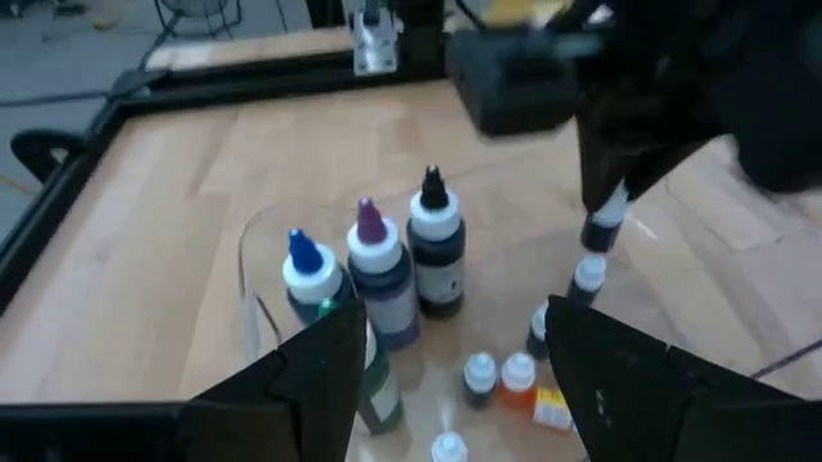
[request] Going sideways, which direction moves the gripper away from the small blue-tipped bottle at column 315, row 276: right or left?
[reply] Right.
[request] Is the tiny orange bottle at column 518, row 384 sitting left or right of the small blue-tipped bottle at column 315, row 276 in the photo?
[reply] Right.
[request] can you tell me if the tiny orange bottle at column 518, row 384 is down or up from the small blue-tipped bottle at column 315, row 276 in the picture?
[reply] Down.
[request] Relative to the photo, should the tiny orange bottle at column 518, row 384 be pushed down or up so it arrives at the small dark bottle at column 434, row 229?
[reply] Up.
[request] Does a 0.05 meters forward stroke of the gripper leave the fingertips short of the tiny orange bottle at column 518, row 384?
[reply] Yes.
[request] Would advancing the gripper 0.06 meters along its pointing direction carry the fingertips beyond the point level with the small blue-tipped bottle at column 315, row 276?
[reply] No.
